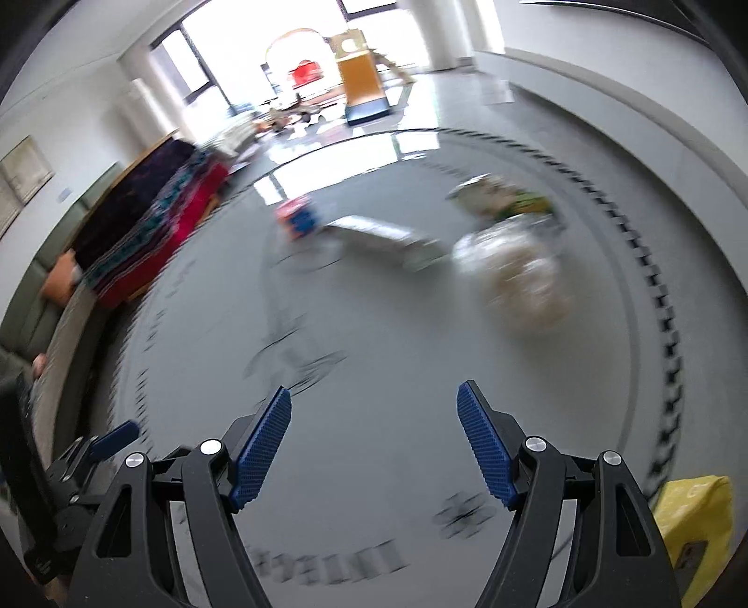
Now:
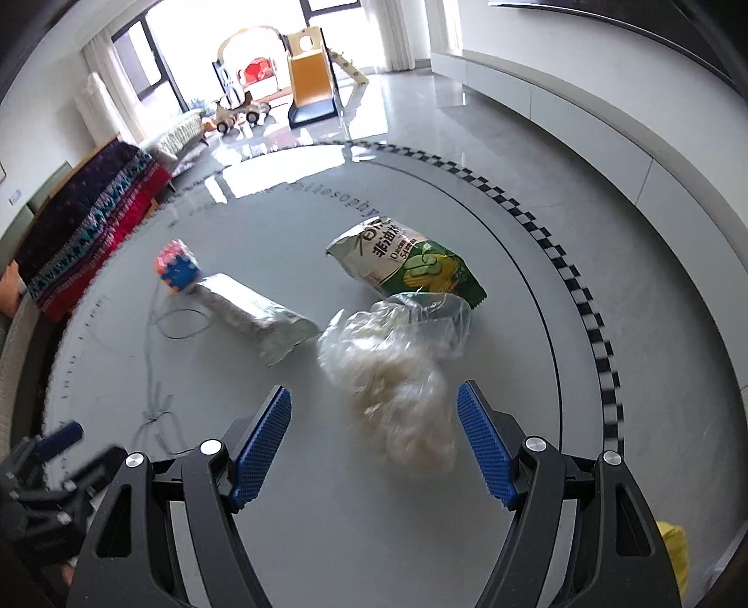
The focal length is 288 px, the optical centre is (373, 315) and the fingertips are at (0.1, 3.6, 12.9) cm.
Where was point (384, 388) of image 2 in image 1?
[520, 264]
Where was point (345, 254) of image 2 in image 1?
[465, 195]
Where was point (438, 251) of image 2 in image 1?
[536, 193]
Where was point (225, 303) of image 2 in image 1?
[365, 232]
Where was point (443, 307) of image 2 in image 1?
[547, 222]
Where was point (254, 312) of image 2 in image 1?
[396, 236]
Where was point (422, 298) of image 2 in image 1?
[533, 217]
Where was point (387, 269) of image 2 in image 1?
[500, 203]
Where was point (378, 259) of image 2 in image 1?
[491, 198]
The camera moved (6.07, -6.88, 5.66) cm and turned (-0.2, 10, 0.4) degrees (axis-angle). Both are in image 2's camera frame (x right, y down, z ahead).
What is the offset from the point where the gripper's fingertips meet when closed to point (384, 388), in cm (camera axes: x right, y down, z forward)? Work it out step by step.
In image 1: (520, 264)
Lens distortion: noticeable, but triangulation still works here
With the camera's turn undone = (520, 264) rotated by (0.2, -10, -0.4) degrees = (461, 266)
Parallax in y = 266 - 388 = -122 px
Pixels from centre = 266 - 315 = -49 px
Depth = (focal length * move down - pixels from centre * move ahead) / parallax = (288 * (-6.88) - (-49) * 5.66) / (-122) = (-1981.44 - (-277.34)) / (-122) = -1704.1 / (-122) = 14.0 cm
Right of the camera = (x - centre x) * depth / focal length = (384 - 373) * 14.0 / 288 = 0.5 cm
Down from the camera = (y - centre y) * depth / focal length = (388 - 315) * 14.0 / 288 = 3.5 cm
From the fingertips = (right, down, depth) - fingertips = (0.5, 3.5, 14.0) - (0.1, 3.6, 12.9) = (0.4, -0.1, 1.1) cm
Would closing now pinch that exact spot? maybe
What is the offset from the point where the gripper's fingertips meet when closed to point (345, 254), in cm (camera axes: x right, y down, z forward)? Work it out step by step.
In image 1: (465, 195)
Lens distortion: too large to triangulate
Estimated depth ~ 19.4 cm
Right of the camera = (x - centre x) * depth / focal length = (345 - 373) * 19.4 / 288 = -1.9 cm
Down from the camera = (y - centre y) * depth / focal length = (254 - 315) * 19.4 / 288 = -4.1 cm
From the fingertips = (right, down, depth) - fingertips = (-1.9, -4.1, 19.4) - (0.1, 3.6, 12.9) = (-2.0, -7.7, 6.5) cm
Would closing now pinch that exact spot? no
